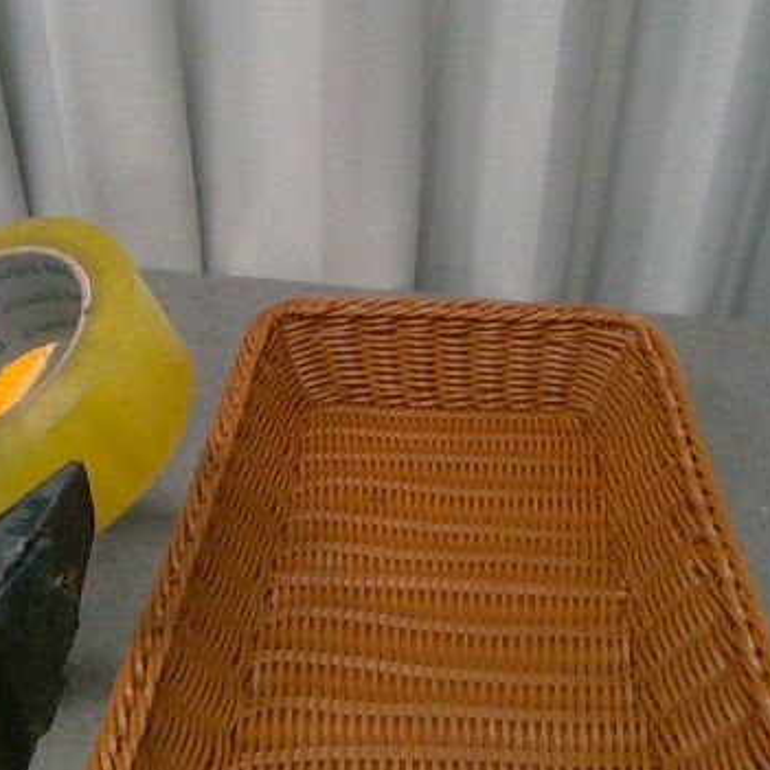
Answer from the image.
Prompt: Is the basket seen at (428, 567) still farther away than 48 cm along the line the tool tip is pointing? (Y/N)
Response: N

Prompt: Is the tape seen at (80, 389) still farther away than 6.2 cm along the line the tool tip is pointing? (Y/N)
Response: Y

Prompt: For pointing straight at the basket, is the needed shift up or down in the camera frame?
Response: down

Prompt: Do you need to move left to be aligned with the tape? (Y/N)
Response: Y

